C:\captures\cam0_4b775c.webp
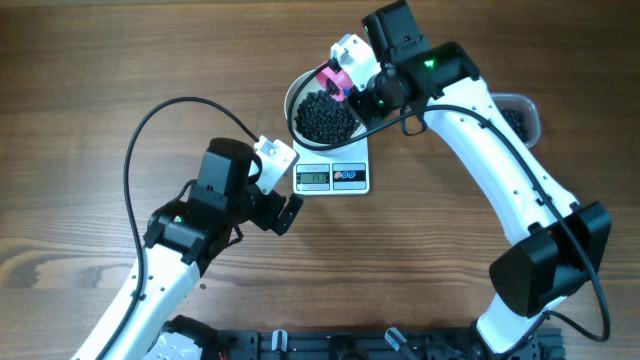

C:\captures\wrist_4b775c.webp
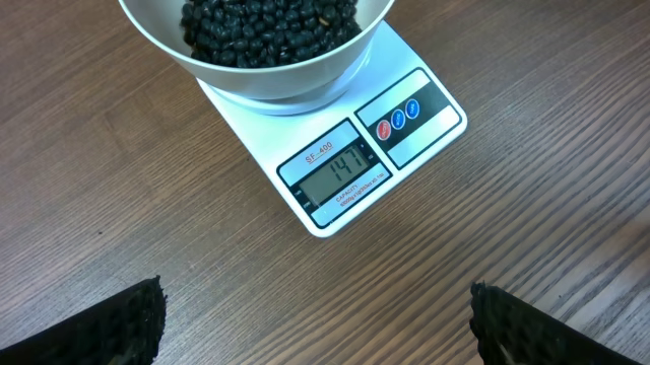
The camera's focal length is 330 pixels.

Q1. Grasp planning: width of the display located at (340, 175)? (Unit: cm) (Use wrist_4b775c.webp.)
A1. 2.0cm

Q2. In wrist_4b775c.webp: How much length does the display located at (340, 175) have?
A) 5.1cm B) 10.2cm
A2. A) 5.1cm

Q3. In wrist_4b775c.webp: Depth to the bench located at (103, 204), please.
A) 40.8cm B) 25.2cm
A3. B) 25.2cm

